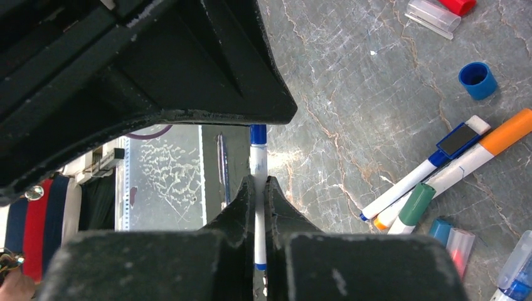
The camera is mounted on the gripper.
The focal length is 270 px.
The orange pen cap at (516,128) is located 0.156m from the end effector's fingertips.
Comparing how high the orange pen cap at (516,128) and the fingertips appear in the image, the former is higher.
